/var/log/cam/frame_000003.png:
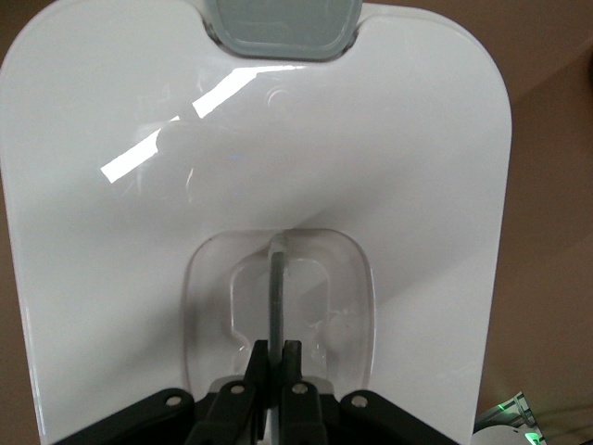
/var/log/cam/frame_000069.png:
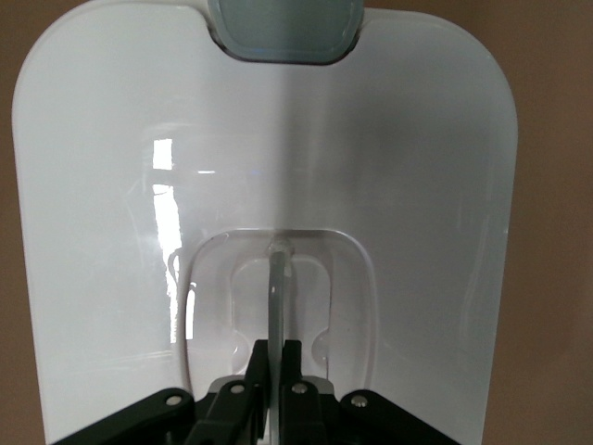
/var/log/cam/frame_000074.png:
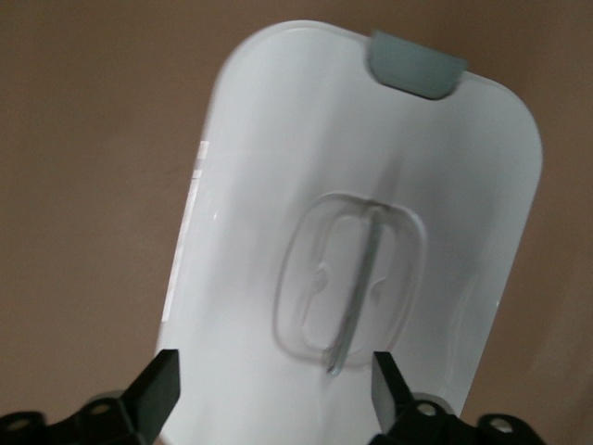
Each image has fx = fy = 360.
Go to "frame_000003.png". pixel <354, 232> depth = 17.9 cm
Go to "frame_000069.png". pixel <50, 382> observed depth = 19.0 cm
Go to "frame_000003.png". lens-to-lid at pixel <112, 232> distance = 16.3 cm
